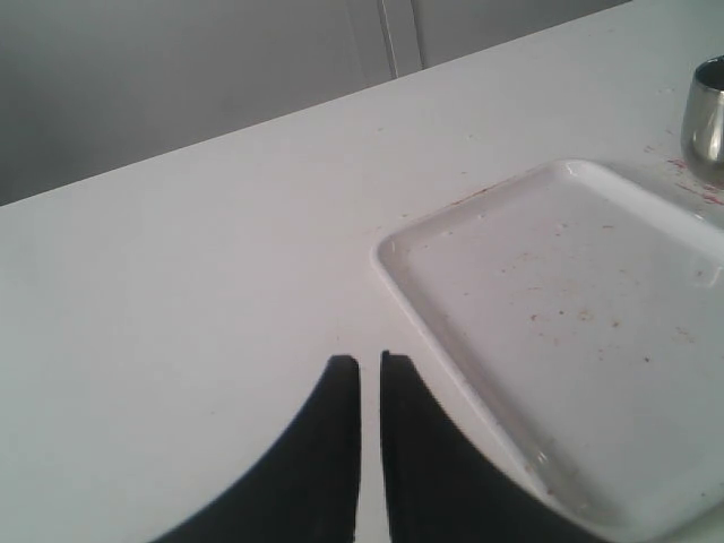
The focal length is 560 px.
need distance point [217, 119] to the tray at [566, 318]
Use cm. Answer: Straight line: 72 cm.
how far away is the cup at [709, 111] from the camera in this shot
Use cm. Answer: I'd estimate 42 cm.
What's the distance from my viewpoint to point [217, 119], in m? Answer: Point [217, 119] sits about 0.94 m away.
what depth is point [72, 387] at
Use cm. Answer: About 44 cm.
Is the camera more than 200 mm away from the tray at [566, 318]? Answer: Yes.
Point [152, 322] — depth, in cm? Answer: Approximately 47 cm.
